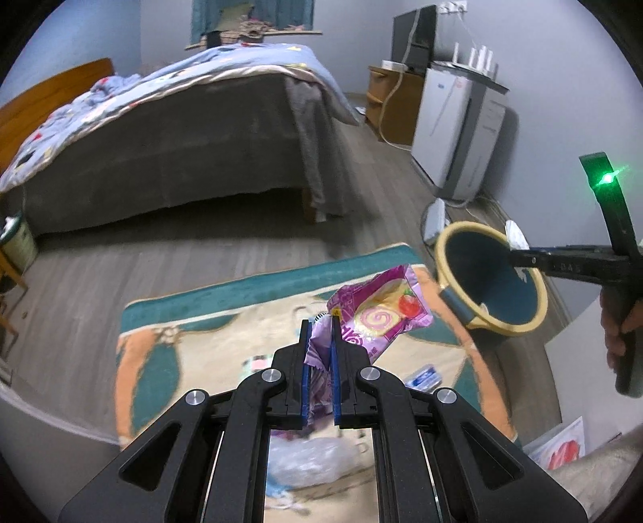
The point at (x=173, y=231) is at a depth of 30.4 in.
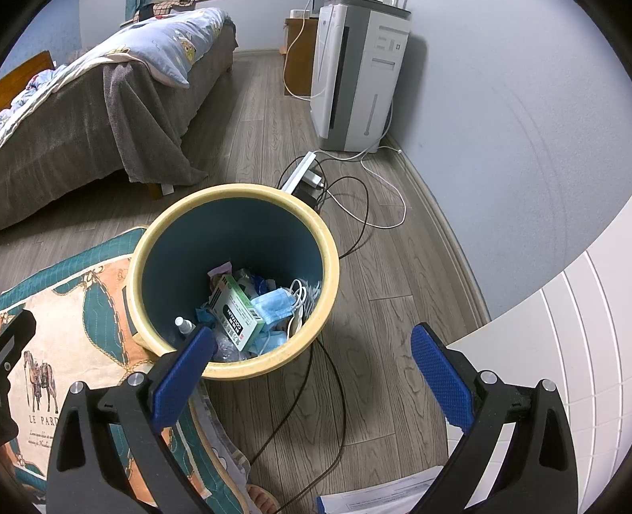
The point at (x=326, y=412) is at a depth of 15.7 in.
